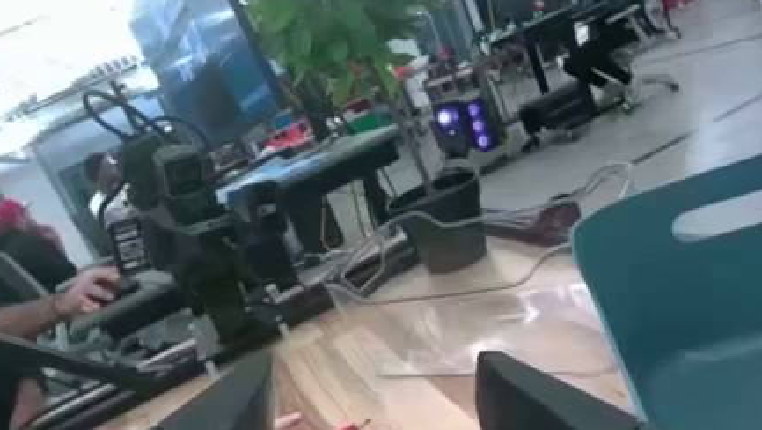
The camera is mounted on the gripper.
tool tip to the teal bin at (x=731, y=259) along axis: 9 inches
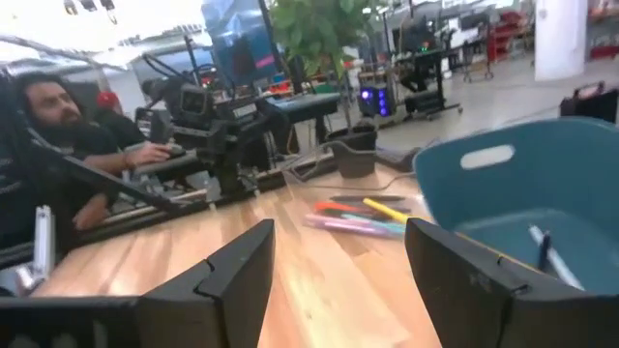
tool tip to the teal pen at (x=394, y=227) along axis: 13 inches
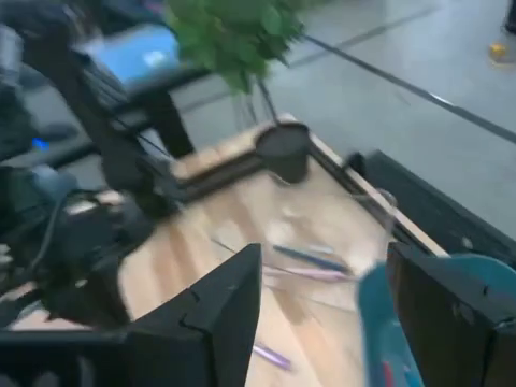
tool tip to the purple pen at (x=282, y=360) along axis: 11 inches
